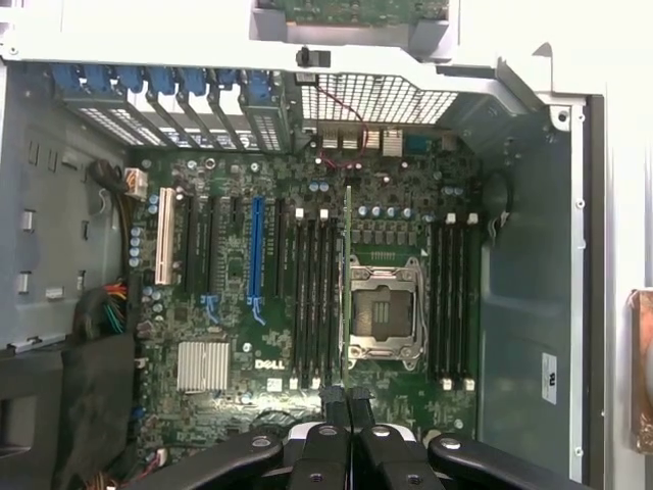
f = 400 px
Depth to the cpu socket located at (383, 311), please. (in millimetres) Roughly 365 millimetres from the viewpoint.
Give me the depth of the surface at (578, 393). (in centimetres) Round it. 22 centimetres.
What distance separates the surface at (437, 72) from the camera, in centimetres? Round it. Somewhere near 25 centimetres.
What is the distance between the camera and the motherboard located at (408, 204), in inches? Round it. Around 15 inches.
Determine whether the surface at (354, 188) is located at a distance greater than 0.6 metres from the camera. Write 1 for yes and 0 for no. 0
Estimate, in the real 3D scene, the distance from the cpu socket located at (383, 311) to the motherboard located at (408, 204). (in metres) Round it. That's roughly 0.10 metres.
